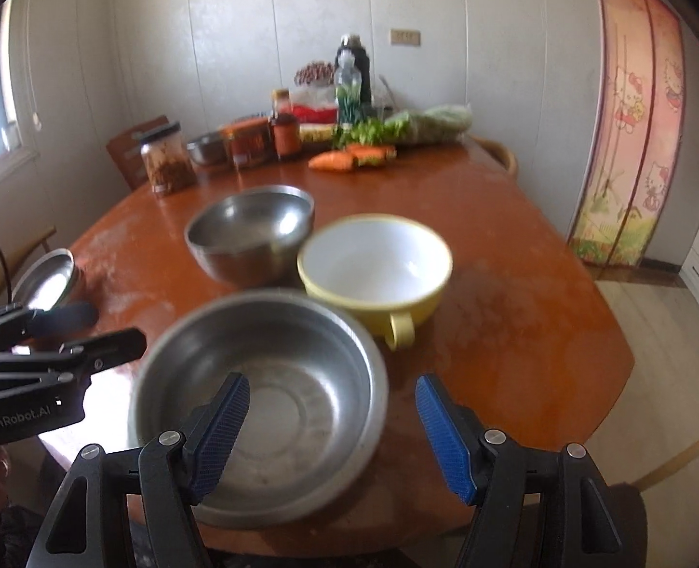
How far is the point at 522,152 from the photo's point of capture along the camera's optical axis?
1.164m

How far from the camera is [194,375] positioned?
0.173m

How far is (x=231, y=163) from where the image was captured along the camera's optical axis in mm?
546

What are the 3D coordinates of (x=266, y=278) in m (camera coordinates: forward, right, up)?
(0.231, -0.066, 0.005)

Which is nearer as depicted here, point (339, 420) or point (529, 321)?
point (339, 420)

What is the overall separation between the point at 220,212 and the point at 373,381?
228mm

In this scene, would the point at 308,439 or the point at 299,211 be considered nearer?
the point at 308,439

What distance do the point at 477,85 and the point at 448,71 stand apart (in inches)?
5.55

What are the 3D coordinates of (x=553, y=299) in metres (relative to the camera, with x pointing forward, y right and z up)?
(0.240, 0.198, -0.012)

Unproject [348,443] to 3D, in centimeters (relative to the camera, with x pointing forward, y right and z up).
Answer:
(13.6, 0.0, -8.1)

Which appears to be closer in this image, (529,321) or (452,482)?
(452,482)

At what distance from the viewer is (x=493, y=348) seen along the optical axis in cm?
20.3

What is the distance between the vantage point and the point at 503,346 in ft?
0.668

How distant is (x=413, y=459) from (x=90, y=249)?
56.5 centimetres

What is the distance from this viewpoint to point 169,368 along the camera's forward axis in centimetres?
16.0

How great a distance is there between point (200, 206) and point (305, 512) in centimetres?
46.0

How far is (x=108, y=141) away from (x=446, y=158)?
4.981 feet

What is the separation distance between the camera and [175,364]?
0.164 meters

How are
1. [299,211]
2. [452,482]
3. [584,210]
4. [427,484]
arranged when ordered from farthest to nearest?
[584,210] > [299,211] > [427,484] > [452,482]

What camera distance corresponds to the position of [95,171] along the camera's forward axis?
0.945 meters

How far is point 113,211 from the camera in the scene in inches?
19.32

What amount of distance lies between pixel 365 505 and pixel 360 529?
0.015 metres

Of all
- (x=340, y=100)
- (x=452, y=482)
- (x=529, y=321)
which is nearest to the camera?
(x=452, y=482)
